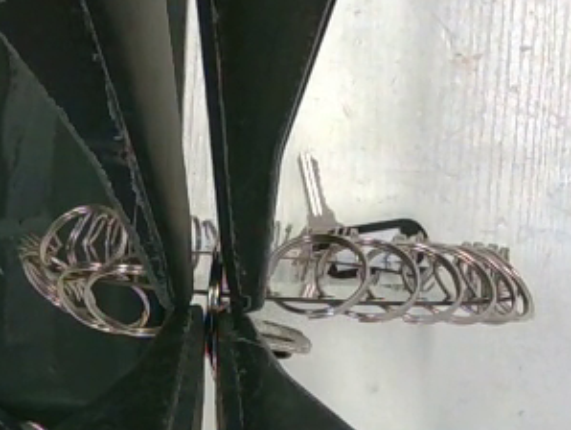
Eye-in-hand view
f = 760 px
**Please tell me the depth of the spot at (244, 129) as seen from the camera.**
Looks like 10.7 centimeters.

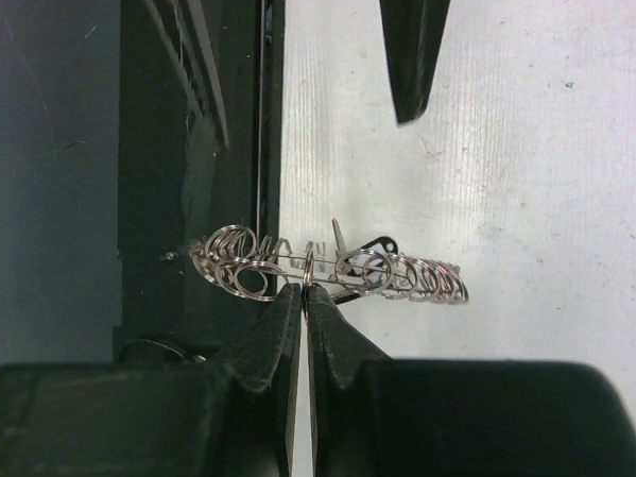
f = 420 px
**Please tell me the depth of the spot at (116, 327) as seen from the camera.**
Looks like 39.2 centimeters.

